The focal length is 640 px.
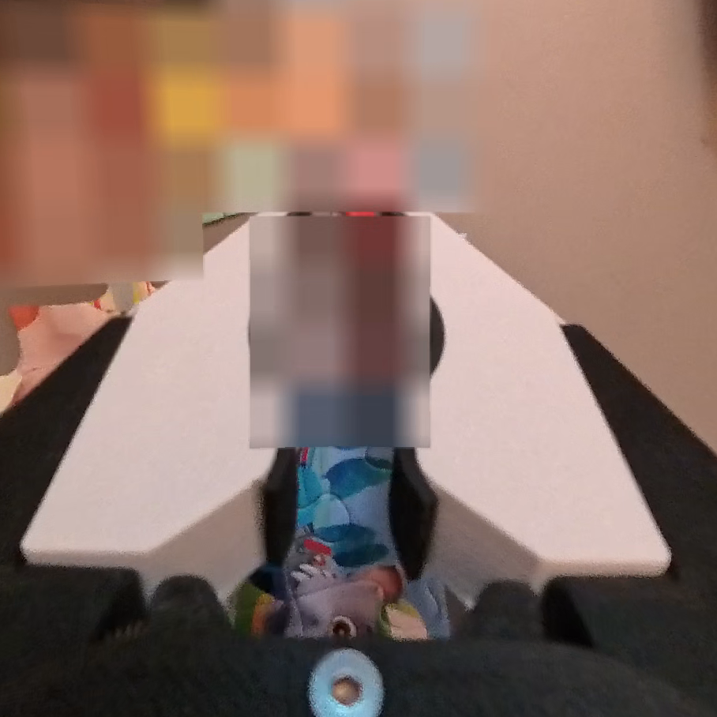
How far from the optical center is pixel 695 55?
142 millimetres

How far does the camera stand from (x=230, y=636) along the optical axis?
0.203 ft

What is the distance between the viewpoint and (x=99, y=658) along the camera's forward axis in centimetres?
5.6

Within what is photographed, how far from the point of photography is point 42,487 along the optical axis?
2.86 inches

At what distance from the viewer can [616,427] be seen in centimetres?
8.0

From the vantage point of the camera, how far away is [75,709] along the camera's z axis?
5.4 cm

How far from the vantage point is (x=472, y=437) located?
0.079 metres

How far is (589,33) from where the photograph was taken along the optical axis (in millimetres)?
141
